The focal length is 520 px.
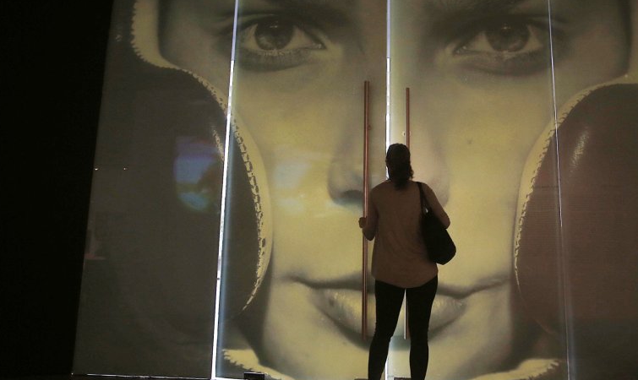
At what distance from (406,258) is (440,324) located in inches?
35.2

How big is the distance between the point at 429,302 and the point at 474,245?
0.86 m

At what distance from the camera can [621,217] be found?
304 cm

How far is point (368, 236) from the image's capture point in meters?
2.60

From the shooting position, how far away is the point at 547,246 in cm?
310

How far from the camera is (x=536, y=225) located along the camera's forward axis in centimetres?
312

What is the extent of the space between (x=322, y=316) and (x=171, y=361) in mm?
984

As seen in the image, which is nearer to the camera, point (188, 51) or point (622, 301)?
point (622, 301)

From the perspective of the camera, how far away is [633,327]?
9.67ft

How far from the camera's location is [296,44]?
3481 mm

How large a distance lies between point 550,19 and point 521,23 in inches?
7.4

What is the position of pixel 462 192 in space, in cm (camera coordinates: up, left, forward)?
(-1, -90, 320)

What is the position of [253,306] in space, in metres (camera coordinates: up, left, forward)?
(-0.72, 0.41, 3.28)

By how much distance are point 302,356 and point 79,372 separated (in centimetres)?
139

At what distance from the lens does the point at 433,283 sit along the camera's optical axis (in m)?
2.44

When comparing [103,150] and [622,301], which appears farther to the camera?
[103,150]

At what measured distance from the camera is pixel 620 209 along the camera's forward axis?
3.04 m

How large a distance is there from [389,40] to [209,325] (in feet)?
7.08

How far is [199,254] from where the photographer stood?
3.37 meters

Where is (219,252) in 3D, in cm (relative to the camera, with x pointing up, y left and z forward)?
(-39, 63, 336)
